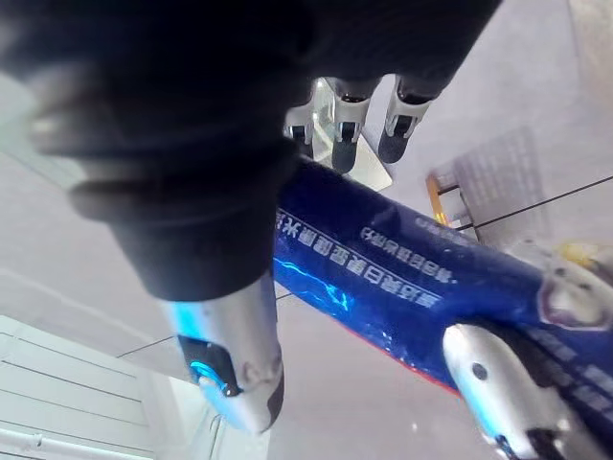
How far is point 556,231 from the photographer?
24.66 inches

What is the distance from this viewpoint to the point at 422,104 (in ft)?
0.417

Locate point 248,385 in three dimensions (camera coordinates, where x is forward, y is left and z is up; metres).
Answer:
(0.075, 0.013, -0.037)

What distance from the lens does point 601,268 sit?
0.309 feet

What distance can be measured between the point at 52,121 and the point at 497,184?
657 millimetres

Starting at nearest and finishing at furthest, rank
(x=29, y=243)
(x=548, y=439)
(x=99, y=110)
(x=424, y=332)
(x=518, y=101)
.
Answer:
(x=99, y=110) → (x=548, y=439) → (x=424, y=332) → (x=518, y=101) → (x=29, y=243)

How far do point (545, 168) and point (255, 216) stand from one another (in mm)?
648

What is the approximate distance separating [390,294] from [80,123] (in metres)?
0.091

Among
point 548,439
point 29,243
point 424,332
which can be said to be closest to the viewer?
point 548,439

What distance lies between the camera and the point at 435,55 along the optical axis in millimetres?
71

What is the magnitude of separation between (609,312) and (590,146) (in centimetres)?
59.4

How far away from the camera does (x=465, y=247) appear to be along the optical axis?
100 mm

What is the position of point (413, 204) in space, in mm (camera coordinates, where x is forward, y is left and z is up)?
(600, -238, 77)

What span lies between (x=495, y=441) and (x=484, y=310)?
3.6 cm

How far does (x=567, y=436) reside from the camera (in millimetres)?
72

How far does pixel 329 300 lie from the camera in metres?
0.104

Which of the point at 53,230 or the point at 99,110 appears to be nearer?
the point at 99,110

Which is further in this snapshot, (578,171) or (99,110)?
(578,171)

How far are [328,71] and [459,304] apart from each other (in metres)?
0.078

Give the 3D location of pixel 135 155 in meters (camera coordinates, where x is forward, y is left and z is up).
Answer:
(0.047, 0.027, 0.014)

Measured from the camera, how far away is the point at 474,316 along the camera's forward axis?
90 mm

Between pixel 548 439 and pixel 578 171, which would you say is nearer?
pixel 548 439

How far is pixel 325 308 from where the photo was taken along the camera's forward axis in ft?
0.346
